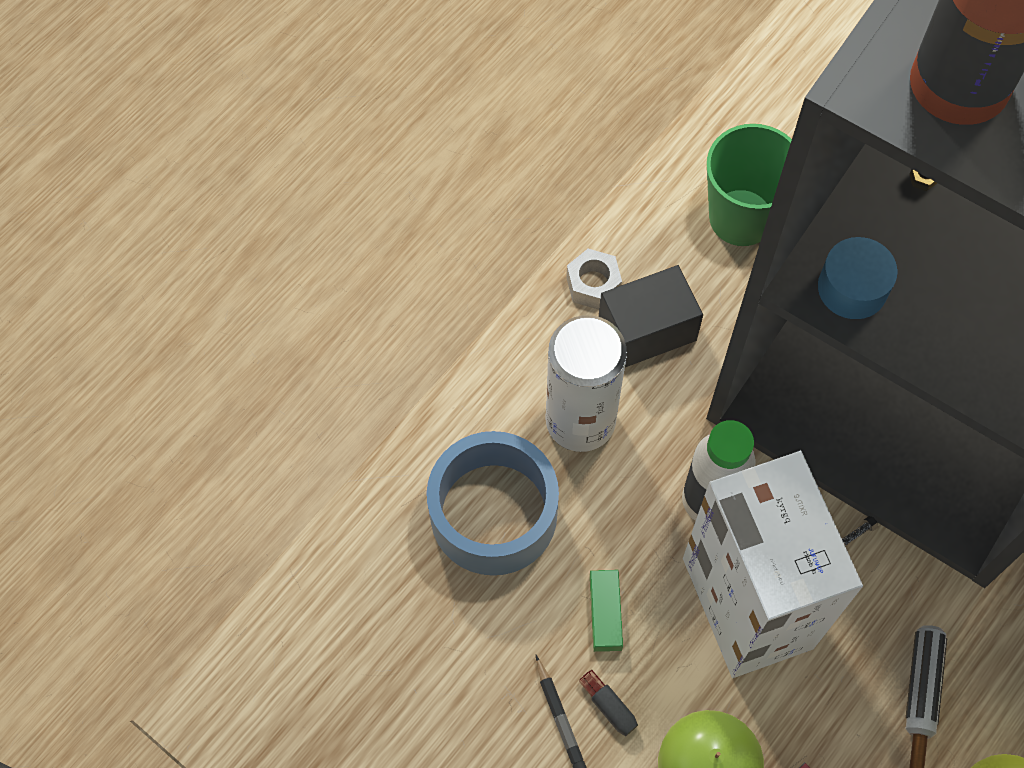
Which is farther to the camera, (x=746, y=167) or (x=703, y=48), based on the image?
(x=703, y=48)

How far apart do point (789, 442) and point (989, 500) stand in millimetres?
150

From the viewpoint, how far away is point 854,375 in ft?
3.731

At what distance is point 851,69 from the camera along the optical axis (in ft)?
2.448

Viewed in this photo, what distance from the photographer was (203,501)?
6.465 ft

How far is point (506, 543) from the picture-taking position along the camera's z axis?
1.048 metres

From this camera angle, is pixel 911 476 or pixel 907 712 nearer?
pixel 907 712

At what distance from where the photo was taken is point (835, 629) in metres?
1.072

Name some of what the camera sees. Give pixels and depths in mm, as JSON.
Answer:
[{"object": "nut", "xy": [592, 265], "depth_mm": 1175}, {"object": "screwdriver", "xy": [925, 689], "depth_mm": 1033}]

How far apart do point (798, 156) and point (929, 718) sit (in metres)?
0.445

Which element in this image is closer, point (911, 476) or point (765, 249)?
point (765, 249)

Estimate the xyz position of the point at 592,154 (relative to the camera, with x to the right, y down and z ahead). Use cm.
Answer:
(11.7, -33.3, 217.4)

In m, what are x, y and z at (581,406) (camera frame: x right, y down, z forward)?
(0.048, 0.016, 1.038)

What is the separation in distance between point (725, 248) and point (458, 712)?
42.1cm

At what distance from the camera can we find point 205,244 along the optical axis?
2.120 meters

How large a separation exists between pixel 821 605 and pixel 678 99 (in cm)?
140.5

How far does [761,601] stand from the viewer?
90.6 cm

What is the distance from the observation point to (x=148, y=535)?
1953 mm
